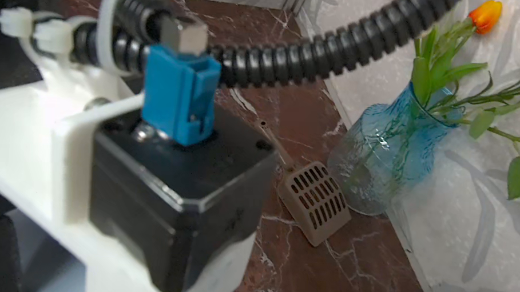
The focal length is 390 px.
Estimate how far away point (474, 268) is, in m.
0.534
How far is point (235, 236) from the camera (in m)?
0.088
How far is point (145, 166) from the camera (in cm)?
7.5
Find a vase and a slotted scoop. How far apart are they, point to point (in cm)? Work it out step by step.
Vase: pixel (383, 156), depth: about 52.5 cm
Slotted scoop: pixel (311, 194), depth: about 54.6 cm
Offset across the image: about 11.1 cm
Depth offset = 54.6 - 52.5 = 2.1 cm
Distance = sqrt(offset across the image^2 + depth offset^2) = sqrt(11.1^2 + 2.1^2) = 11.3 cm
